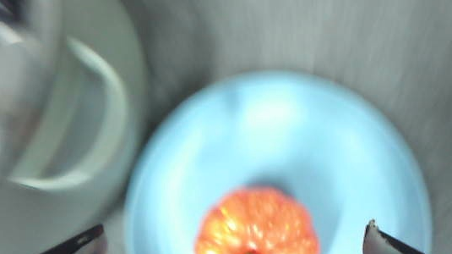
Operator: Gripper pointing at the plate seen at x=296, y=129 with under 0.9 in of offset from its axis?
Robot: No.
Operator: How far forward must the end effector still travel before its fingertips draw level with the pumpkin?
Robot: Roughly 2.9 in.
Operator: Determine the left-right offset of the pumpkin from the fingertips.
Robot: 0.5 in to the right.
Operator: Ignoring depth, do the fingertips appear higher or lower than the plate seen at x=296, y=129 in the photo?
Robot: Lower.
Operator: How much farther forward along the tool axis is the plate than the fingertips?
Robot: Roughly 6.2 in.
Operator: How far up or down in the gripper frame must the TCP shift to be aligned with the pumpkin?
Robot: 2.2 in down.
